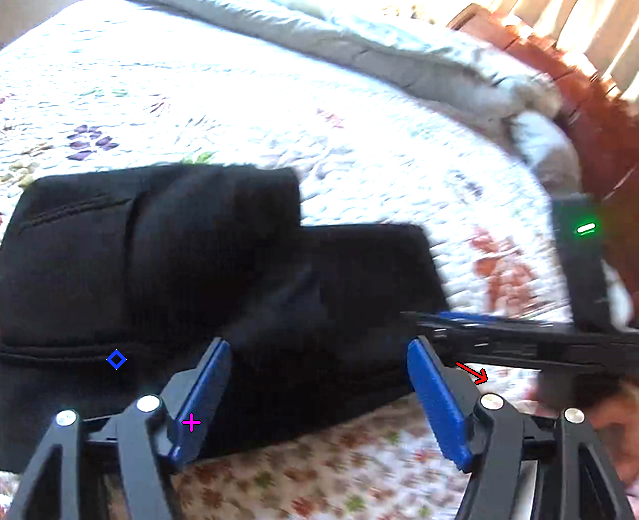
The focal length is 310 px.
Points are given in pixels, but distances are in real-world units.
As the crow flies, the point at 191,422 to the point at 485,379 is 288 mm.
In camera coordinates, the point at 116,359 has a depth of 132 mm.
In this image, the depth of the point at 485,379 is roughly 261 mm.
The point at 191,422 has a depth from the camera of 69 mm.
